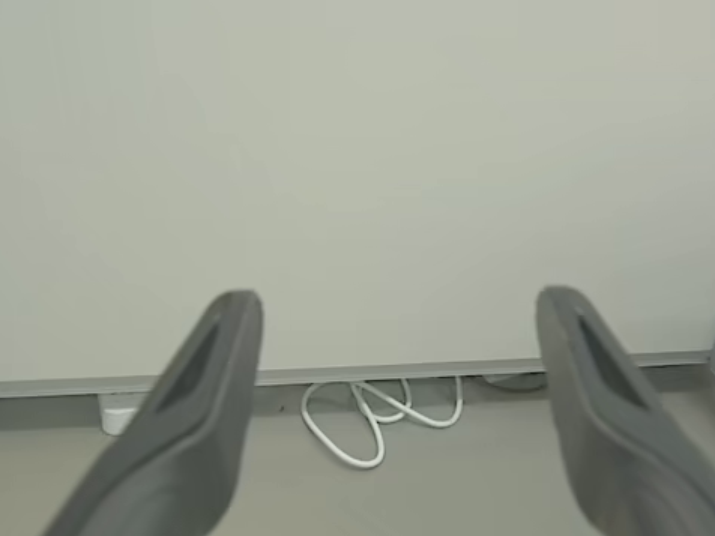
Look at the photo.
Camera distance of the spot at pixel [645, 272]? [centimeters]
83.4cm.
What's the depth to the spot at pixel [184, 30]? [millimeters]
647mm.
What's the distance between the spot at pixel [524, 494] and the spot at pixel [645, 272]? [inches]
11.5in.
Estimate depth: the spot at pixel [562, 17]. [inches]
26.7in.
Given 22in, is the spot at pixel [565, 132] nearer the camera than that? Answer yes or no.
No.
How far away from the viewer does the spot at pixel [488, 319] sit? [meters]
0.838m.
